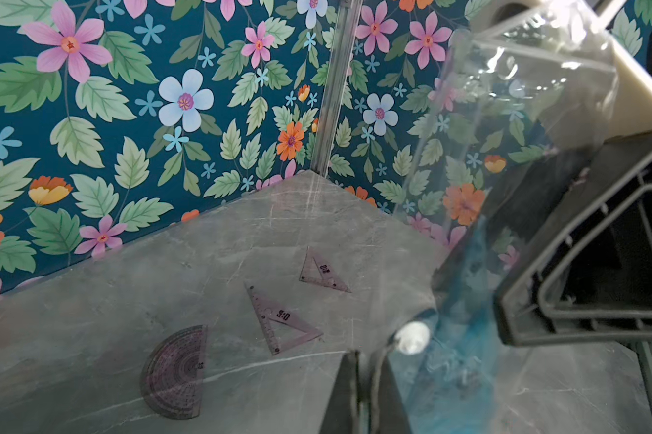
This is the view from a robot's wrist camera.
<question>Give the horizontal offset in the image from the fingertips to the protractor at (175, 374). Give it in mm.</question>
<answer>Best guess: 205 mm left.</answer>
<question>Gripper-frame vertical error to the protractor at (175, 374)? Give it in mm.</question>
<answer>Move 240 mm down.</answer>
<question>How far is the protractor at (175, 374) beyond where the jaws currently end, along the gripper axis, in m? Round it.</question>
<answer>Roughly 0.16 m ahead of the tips.</answer>
